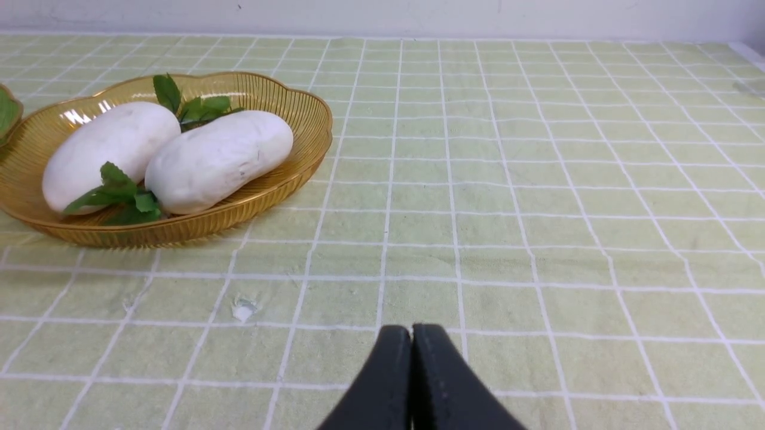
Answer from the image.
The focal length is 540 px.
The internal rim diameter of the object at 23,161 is 23.8 cm.
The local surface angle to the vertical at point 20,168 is 49 degrees.
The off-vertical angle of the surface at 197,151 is 64 degrees.
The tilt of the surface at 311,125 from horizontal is 41 degrees.
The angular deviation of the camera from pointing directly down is 55 degrees.
